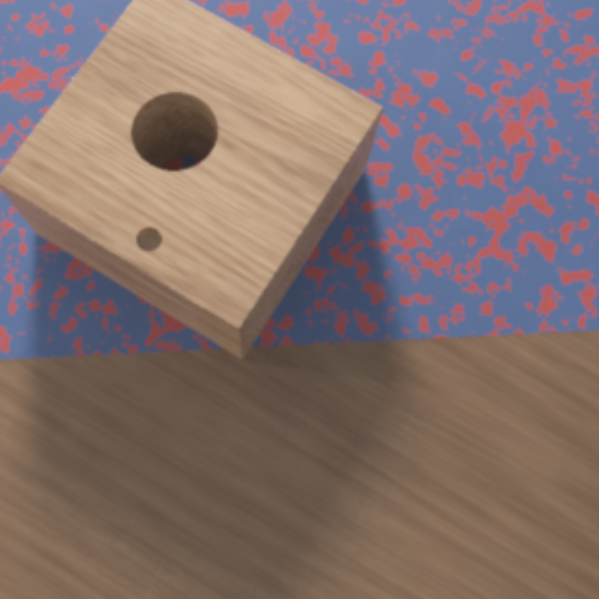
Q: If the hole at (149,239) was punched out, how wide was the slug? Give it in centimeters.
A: 1 centimetre.
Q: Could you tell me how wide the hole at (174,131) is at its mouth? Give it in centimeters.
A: 4 centimetres.
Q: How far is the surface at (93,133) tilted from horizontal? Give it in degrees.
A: 0°.
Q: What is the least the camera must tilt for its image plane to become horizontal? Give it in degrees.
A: 16°.
